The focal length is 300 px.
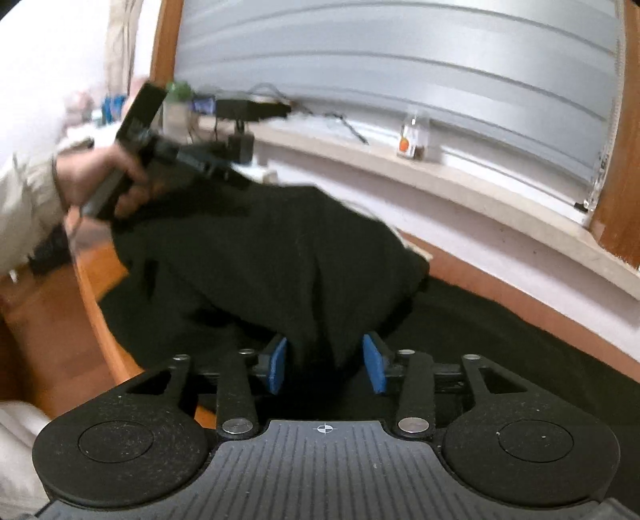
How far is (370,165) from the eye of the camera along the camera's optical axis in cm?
42.3

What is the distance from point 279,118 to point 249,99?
89 millimetres

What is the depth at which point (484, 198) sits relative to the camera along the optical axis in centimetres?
33.4

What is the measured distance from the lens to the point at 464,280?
14.42 inches

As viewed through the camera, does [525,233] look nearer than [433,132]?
Yes

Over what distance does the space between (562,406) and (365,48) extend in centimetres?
60.8

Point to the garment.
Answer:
[280,256]

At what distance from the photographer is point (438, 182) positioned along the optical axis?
36.6 centimetres

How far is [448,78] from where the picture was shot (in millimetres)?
391

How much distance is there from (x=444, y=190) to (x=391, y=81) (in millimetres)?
253

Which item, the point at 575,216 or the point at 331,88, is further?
the point at 331,88

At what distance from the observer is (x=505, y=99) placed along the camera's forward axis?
0.347 m

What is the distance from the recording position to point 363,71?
0.478 meters

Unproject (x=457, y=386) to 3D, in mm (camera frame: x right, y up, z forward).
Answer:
(40, -37, 82)

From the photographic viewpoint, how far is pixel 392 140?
0.506 m

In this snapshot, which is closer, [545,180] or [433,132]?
[545,180]

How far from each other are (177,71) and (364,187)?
1009 mm

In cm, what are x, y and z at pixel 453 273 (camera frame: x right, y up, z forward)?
(16.7, -0.5, 37.7)
